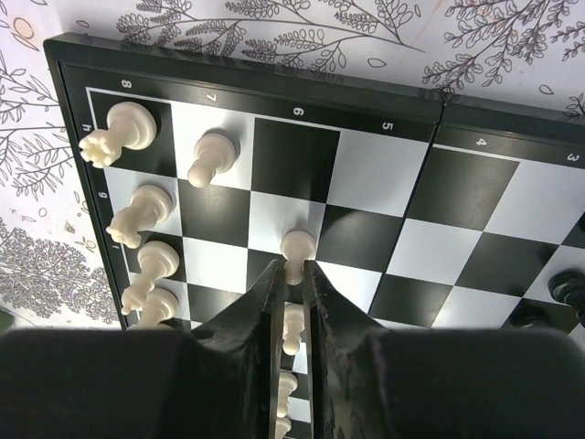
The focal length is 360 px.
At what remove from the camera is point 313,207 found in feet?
0.488

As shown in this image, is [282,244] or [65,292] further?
[65,292]

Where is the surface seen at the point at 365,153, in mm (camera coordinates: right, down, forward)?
(25, -26, 132)

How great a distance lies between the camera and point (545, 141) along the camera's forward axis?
0.121 meters

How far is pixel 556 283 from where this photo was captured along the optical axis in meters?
0.152

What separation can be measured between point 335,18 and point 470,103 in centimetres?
5.5

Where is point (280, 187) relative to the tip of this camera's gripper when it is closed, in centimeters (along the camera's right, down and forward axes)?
(-0.5, -3.4, -0.3)

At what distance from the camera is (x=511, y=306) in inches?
6.55

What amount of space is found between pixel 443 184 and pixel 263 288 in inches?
3.09

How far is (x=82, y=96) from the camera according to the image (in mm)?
134

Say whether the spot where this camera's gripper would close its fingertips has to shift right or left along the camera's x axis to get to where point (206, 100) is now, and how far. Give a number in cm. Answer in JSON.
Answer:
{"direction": "left", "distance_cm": 3.1}

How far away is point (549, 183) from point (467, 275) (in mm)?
51

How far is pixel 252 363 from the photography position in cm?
7.9

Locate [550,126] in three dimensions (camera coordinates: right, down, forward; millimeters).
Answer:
(86, -33, 119)

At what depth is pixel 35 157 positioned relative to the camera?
174mm

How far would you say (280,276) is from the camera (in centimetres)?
13.8

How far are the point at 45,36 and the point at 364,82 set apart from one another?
0.412 feet

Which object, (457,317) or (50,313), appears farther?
(50,313)

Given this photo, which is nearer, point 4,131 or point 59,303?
point 4,131

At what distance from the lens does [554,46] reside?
11.8 centimetres

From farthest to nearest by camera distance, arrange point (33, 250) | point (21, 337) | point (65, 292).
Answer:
point (65, 292) → point (33, 250) → point (21, 337)

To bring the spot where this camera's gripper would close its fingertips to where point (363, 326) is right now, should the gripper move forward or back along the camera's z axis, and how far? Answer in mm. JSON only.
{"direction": "back", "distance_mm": 69}

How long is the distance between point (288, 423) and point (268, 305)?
0.200 meters

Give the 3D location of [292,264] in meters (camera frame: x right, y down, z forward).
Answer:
(-0.002, 0.017, 0.150)

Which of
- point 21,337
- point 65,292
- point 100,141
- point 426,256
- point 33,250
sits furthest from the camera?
point 65,292

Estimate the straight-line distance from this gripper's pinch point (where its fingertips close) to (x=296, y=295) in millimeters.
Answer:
36
